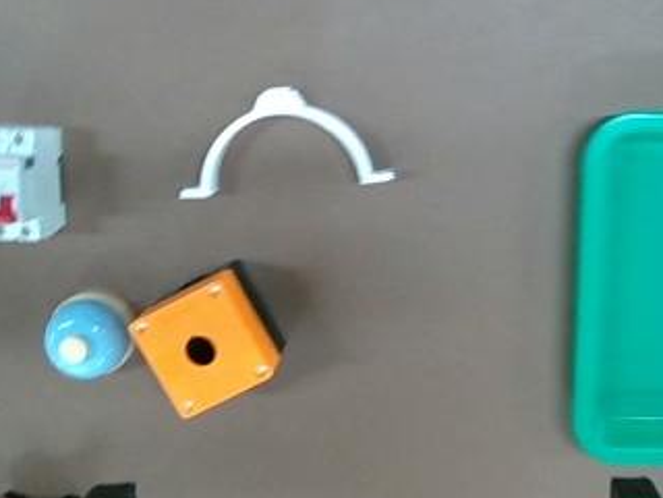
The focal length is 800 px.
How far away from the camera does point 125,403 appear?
65.7cm

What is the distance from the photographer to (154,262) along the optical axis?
0.627m

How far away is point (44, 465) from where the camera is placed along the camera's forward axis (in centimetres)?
67.9

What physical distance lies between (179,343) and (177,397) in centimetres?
3.9

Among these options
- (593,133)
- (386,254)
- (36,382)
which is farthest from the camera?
(36,382)

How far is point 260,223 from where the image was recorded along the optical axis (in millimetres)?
609

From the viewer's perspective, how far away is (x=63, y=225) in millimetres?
620

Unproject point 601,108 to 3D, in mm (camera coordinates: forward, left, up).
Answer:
(557, -195, 101)

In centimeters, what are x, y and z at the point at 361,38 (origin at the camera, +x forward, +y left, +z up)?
(56.7, -2.2, 15.0)

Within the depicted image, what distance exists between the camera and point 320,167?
59.3cm

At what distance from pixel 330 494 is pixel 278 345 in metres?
0.135

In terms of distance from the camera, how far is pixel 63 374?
658 millimetres

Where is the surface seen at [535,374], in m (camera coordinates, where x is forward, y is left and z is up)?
(0.611, -0.158, -0.097)

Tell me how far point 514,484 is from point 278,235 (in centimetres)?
27.1

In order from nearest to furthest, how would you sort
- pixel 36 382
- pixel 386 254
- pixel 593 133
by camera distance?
1. pixel 593 133
2. pixel 386 254
3. pixel 36 382

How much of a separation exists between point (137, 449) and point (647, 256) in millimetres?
425

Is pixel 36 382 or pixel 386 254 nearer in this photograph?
pixel 386 254

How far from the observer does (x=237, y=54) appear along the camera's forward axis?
58.1cm

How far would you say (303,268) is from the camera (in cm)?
61.3

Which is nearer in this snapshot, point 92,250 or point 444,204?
point 444,204

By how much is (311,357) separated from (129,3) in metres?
0.293

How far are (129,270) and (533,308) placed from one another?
307 millimetres
